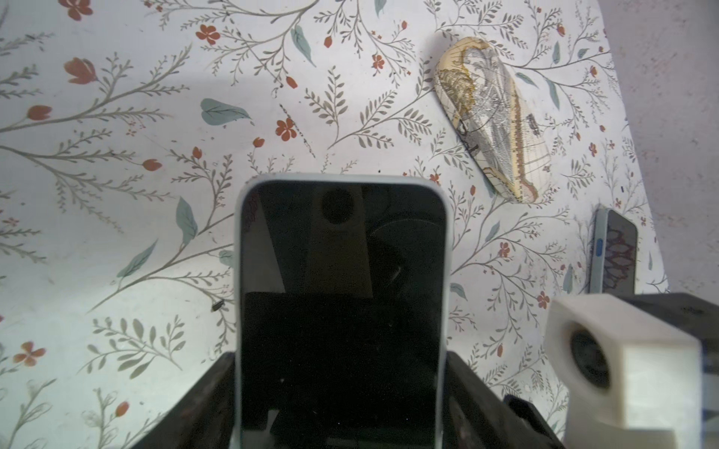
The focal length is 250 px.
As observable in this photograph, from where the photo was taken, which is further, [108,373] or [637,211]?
[637,211]

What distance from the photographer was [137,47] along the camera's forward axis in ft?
0.523

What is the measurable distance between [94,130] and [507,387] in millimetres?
373

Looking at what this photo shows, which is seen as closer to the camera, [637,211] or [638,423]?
[638,423]

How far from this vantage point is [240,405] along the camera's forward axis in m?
0.080

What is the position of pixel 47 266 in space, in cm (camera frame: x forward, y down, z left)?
(13.8, 2.3, 16.2)

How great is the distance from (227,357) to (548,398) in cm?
32.4

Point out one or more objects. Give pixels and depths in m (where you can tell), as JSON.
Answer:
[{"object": "pale blue phone case", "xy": [342, 177]}, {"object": "table", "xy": [116, 233], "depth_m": 0.149}, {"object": "patterned glasses case", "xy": [493, 128]}]

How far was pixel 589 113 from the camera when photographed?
31.6 centimetres

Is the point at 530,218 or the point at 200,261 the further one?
the point at 530,218

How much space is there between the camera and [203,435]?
70 mm

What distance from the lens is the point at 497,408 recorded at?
6.4 centimetres

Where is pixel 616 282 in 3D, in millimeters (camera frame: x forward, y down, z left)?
(294, 66, -321)

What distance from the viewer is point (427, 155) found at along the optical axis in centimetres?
22.8

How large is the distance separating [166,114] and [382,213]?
6.39 inches

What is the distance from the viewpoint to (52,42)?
5.73 inches

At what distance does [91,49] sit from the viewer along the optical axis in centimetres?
15.1

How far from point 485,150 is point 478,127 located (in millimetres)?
22
